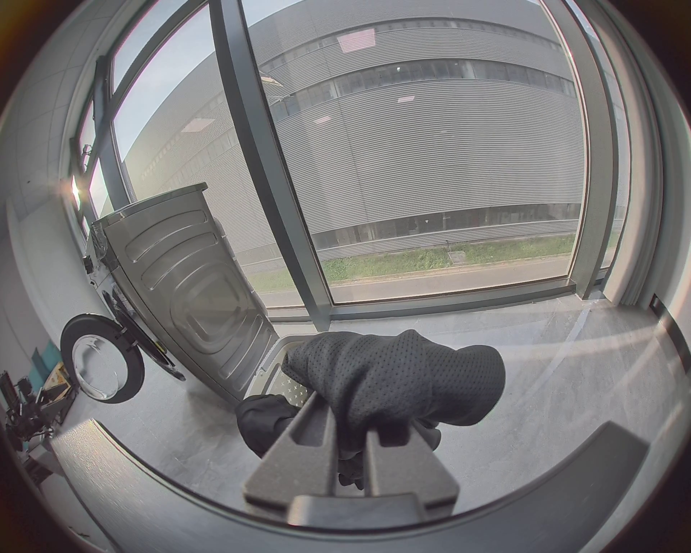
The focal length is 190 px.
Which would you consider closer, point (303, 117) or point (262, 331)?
point (303, 117)

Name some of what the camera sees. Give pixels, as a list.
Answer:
- black garment (395, 373)

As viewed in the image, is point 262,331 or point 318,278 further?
point 318,278

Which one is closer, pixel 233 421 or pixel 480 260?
pixel 233 421

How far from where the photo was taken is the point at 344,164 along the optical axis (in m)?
0.662

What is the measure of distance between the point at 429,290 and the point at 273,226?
787 mm

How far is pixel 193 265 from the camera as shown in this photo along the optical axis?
48.0 centimetres

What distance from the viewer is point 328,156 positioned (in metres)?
0.655

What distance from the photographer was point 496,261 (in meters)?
0.757

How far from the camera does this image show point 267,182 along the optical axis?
0.601 m

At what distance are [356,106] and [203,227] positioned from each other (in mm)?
680

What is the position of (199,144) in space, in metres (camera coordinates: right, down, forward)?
(-0.721, -0.649, 0.651)

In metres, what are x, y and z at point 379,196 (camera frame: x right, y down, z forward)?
(0.132, -0.319, 0.711)

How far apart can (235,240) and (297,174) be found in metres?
0.518

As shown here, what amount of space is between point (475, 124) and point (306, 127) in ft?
2.100

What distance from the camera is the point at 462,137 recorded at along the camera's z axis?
20.42 inches

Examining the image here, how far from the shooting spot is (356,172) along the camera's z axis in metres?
0.672

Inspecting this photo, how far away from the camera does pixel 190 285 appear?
18.22 inches
